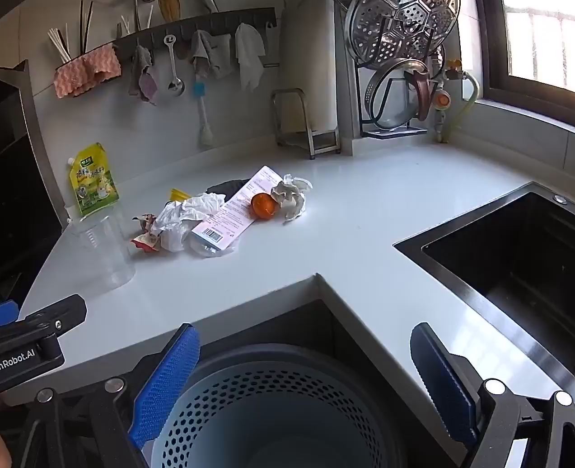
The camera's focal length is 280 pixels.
nearer to lens (pixel column 377, row 350 / pixel column 400, row 124) ... Pixel column 377, row 350.
pixel column 298, row 92 observed depth ... 56.9 centimetres.
nearest to cam (pixel column 303, row 122|pixel column 364, row 392) ... Pixel column 364, row 392.
camera depth of pixel column 408, row 95 ... 58.3 centimetres.
Euclidean distance pixel column 364, row 392 to pixel column 377, row 350 ... 5.9 centimetres.
pixel column 383, row 166 distance from viewpoint ... 53.6 centimetres.
